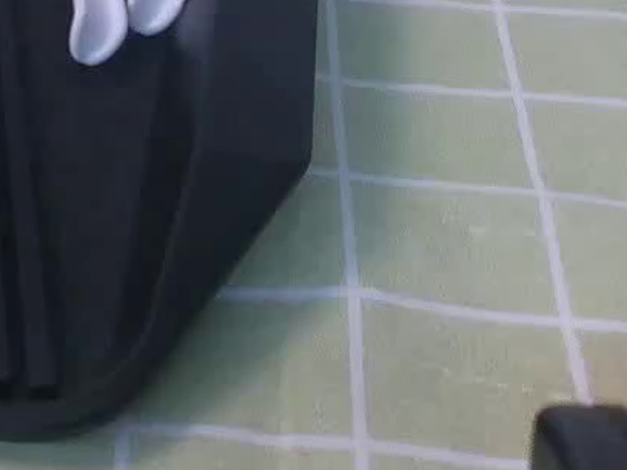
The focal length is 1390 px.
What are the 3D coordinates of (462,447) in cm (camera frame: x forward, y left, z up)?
(31.7, -3.2, -4.6)

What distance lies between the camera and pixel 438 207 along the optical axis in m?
0.37

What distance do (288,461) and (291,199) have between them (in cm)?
8.2

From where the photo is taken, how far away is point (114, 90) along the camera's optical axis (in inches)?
14.55

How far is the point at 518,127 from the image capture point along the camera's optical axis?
399 mm

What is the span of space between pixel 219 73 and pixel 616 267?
0.11m

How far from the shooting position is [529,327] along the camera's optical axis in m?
0.35

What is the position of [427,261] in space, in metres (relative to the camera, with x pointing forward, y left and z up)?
(0.356, -0.028, -0.006)

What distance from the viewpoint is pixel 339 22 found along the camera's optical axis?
16.63 inches

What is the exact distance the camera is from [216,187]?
327mm

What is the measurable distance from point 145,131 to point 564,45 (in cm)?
13.9

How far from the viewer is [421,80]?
407 millimetres

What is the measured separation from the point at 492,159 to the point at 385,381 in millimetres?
88

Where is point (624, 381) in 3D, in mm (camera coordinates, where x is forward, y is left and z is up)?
(339, -71, -33)

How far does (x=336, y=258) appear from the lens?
35.1cm

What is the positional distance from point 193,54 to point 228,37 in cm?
1.1

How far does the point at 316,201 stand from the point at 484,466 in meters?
0.09

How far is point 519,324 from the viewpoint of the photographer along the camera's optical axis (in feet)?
1.14
